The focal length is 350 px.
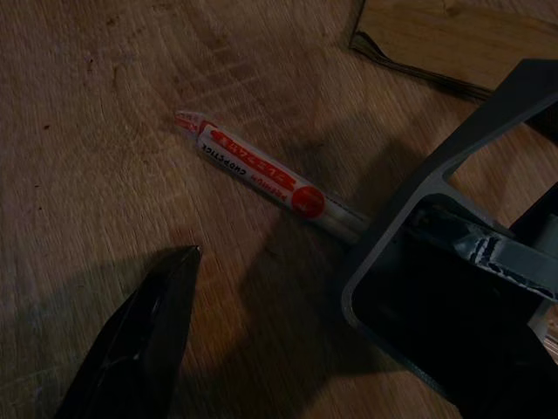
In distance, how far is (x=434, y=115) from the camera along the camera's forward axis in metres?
0.14

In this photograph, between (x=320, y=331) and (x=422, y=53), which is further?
(x=422, y=53)

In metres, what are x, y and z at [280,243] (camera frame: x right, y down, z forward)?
(0.001, 0.013, 0.119)

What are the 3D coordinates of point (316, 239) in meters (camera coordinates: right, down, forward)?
(0.013, 0.012, 0.120)

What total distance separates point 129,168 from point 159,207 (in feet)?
0.06

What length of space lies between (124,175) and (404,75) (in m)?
0.11

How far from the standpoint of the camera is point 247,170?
0.12 meters

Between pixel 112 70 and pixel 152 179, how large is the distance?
4.7cm

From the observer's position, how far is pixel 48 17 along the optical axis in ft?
0.45

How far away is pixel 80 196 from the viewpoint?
0.12 metres

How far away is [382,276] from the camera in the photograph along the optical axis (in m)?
0.10

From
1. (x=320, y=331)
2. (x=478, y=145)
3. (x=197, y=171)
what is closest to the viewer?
(x=478, y=145)

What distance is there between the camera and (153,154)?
0.407ft

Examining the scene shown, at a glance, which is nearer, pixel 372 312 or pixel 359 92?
pixel 372 312

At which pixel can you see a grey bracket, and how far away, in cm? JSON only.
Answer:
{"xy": [453, 226], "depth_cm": 8.3}

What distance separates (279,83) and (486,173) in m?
0.08

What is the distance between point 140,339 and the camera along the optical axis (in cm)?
7.1

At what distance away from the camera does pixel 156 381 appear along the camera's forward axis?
0.07 metres

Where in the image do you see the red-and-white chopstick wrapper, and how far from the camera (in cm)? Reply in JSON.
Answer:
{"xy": [266, 175], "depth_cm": 11.8}
